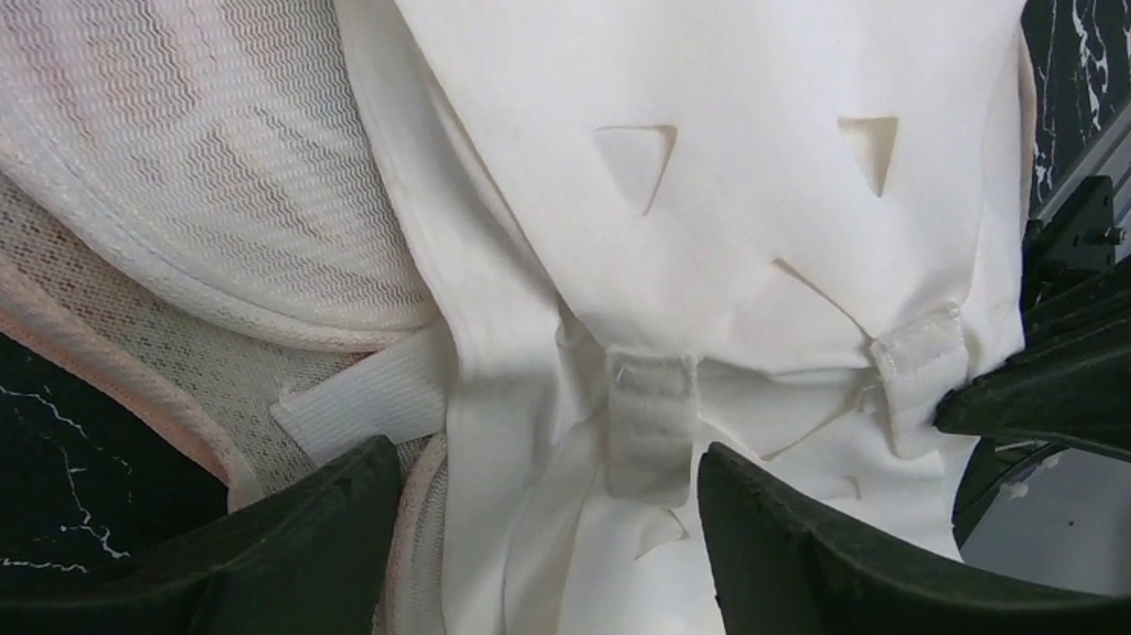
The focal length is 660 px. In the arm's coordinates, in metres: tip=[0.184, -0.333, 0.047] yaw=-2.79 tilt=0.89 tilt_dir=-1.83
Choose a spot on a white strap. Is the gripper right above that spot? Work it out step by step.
White strap: at (386, 395)
Where the gripper would land: (546, 450)
Gap right in the image ≈ -0.035 m
Gap up in the image ≈ 0.016 m
Image right, in the arm's axes = (cos(yaw), sin(yaw)) = (cos(-2.79), sin(-2.79)) = (-0.939, -0.344)
Image up, in the arm's axes = (-sin(yaw), cos(yaw)) = (0.344, -0.939)
Move = gap right × image right + gap up × image up = -0.035 × (-0.939, -0.344) + 0.016 × (0.344, -0.939) = (0.038, -0.003) m
Goal = tip + move = (0.184, -0.333) + (0.038, -0.003) = (0.222, -0.336) m
Distance to move = √(0.038² + (-0.003)²) = 0.038 m
Lined up (within 0.02 m)? 0.038 ≥ 0.02, so no
